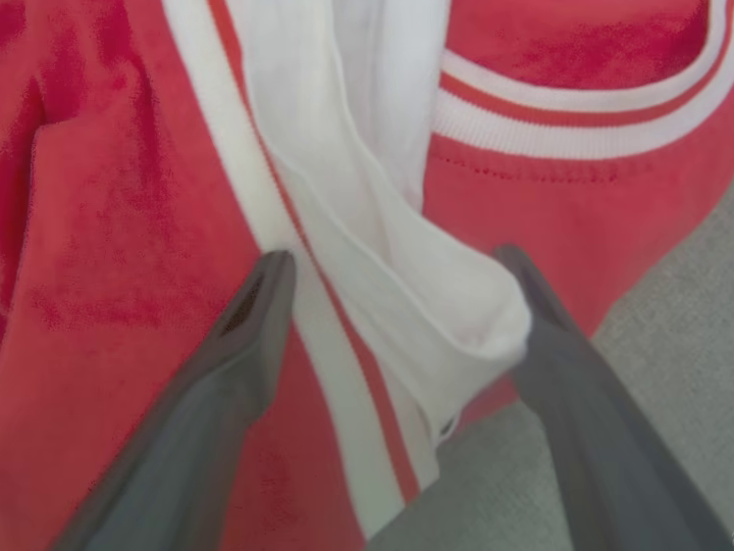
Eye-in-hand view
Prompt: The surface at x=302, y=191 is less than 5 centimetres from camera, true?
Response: no

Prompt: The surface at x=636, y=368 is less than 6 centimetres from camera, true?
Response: no

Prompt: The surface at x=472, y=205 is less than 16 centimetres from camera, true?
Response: yes

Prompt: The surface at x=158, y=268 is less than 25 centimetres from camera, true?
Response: yes

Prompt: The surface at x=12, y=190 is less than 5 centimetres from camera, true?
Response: no

